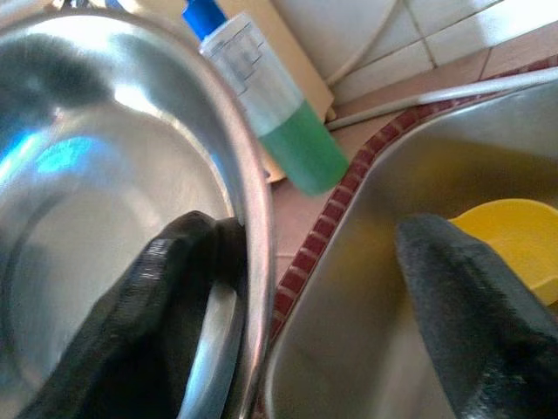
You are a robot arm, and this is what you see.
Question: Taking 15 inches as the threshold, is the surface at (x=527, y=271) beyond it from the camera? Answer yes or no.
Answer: no

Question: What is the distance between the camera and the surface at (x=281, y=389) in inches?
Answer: 9.4 inches or so.

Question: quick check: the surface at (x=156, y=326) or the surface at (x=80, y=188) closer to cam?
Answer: The surface at (x=156, y=326) is nearer the lens.

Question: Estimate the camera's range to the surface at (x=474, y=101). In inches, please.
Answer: Approximately 12.2 inches.

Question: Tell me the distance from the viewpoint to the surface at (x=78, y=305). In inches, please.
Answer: Approximately 5.4 inches.

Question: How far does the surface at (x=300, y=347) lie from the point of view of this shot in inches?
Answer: Maybe 10.3 inches.

